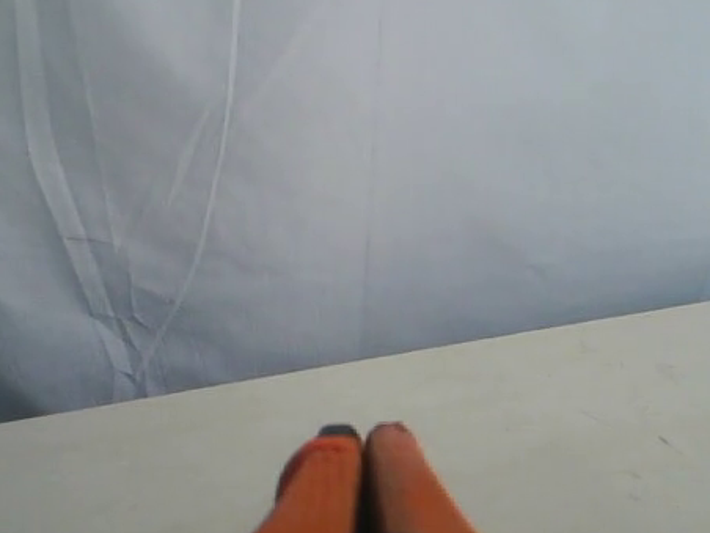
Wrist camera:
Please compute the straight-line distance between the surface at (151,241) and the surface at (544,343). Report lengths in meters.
Just about 0.41 m.

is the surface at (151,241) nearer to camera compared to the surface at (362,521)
no

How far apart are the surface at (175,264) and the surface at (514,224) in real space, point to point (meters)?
roughly 0.38 m

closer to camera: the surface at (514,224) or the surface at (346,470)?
Pretty sure it's the surface at (346,470).

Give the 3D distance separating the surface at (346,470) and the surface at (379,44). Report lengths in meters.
It's about 0.67 m.

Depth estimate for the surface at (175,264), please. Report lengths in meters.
Close to 0.78 m.

